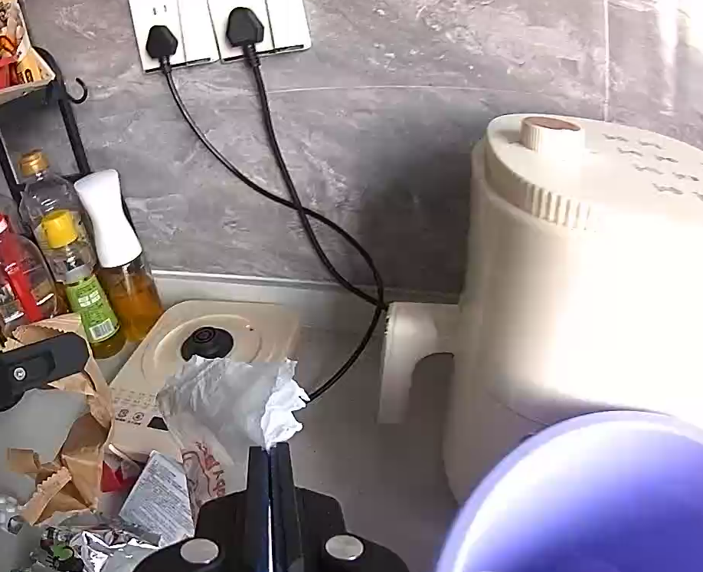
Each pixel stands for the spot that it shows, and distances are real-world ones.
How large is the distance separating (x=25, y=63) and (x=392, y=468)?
1.839 feet

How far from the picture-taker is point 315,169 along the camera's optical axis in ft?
1.451

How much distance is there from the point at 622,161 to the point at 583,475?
16.7 centimetres

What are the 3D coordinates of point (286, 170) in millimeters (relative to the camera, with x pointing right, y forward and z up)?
(-60, 440, 111)

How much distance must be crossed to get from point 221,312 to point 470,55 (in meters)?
0.371

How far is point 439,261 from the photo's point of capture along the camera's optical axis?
0.463 m

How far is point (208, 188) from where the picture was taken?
18.82 inches

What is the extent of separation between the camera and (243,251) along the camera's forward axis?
1.687ft

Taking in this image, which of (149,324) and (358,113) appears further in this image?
(149,324)

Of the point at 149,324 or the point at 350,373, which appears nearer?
the point at 350,373

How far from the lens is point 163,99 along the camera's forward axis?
42.9cm

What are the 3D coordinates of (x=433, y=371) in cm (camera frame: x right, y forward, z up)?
(8.1, 45.4, -8.2)

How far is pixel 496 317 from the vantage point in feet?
0.773

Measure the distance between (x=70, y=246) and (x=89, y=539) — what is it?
0.311 metres

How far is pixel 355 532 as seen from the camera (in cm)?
31.5

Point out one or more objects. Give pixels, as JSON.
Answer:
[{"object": "plastic bag", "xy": [230, 400]}]

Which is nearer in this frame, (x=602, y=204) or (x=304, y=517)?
(x=304, y=517)

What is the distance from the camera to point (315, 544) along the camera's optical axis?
0.078 m
